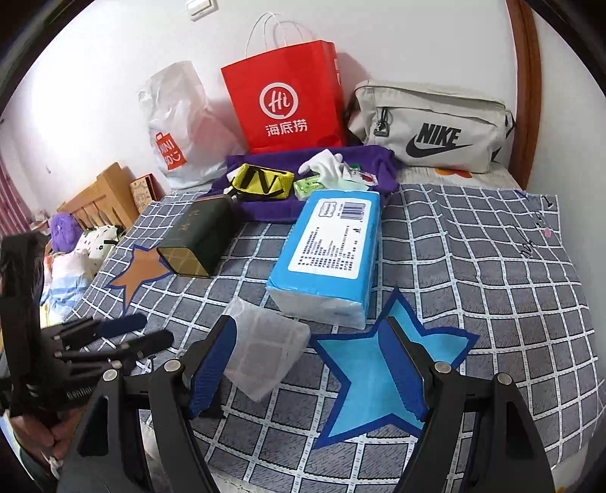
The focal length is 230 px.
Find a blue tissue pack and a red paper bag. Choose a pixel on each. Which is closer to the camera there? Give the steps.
Blue tissue pack: pixel (320, 278), depth ≈ 20.0 cm
Red paper bag: pixel (287, 94), depth ≈ 38.8 cm
Depths: 20.0 < 38.8
Answer: blue tissue pack
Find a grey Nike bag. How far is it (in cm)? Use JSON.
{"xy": [432, 125], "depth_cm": 34.4}
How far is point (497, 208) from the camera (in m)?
0.29
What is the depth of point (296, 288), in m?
0.20
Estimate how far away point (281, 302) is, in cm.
22.0
